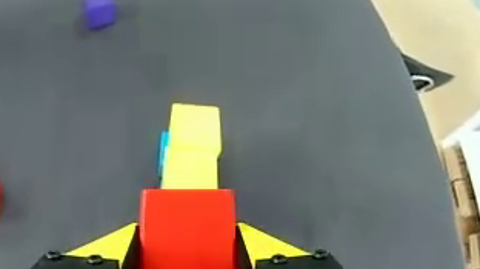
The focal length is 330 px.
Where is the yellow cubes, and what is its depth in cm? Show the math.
Location: (191, 146)
Endpoints: (166, 145), (220, 148)
Size in pixels = √((220 − 166)² + (148 − 145)²) = 54 px
True size ≈ 3.2 cm
Distance from the camera = focal length × true size ÷ size in pixels = 330 × 3.2 ÷ 54 = 19.6 cm
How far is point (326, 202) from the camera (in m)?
0.28
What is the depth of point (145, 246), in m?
0.09
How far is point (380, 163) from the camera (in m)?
0.31
